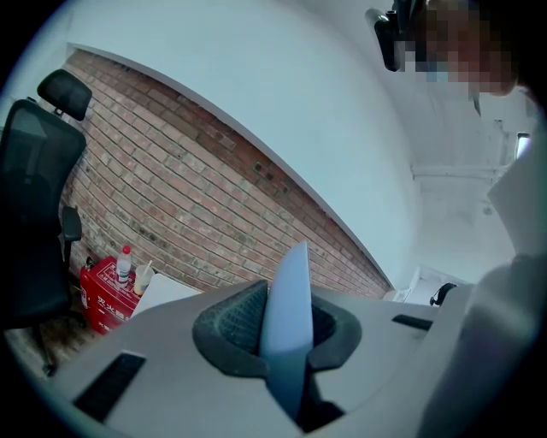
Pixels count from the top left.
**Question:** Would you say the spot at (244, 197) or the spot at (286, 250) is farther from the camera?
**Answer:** spot at (286, 250)

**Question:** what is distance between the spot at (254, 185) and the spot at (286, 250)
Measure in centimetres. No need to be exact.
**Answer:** 44

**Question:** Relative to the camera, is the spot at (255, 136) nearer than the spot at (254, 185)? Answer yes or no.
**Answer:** yes

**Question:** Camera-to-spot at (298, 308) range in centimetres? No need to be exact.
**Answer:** 8

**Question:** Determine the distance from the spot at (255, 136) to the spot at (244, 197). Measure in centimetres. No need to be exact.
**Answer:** 30

